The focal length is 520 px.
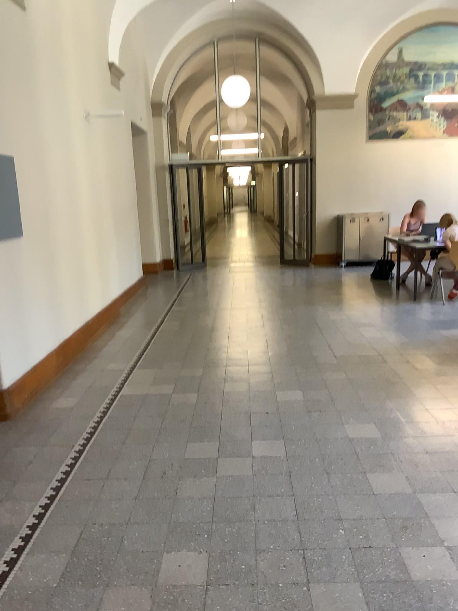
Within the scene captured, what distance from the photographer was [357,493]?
263cm

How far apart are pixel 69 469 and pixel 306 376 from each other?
208cm

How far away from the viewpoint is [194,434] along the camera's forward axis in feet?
11.0

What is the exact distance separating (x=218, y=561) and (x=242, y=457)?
0.90 m

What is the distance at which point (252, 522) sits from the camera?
242 centimetres

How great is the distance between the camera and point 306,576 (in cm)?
209

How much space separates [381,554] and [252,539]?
550 millimetres

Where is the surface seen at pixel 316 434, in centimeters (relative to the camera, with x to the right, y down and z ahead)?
(55, 82, 329)

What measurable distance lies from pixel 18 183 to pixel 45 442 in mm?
1919

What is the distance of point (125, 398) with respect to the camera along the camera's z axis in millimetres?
3987

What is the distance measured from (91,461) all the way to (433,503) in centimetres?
187

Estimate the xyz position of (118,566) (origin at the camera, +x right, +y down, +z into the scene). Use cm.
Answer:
(-46, 110, 219)

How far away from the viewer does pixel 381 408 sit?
3.62 meters

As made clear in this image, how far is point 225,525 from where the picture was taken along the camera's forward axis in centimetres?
241

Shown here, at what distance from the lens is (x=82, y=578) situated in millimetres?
2122

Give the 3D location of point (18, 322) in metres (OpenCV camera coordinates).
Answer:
(-1.59, 0.13, 3.91)

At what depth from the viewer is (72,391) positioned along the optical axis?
13.8ft

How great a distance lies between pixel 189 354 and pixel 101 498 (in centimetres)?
236
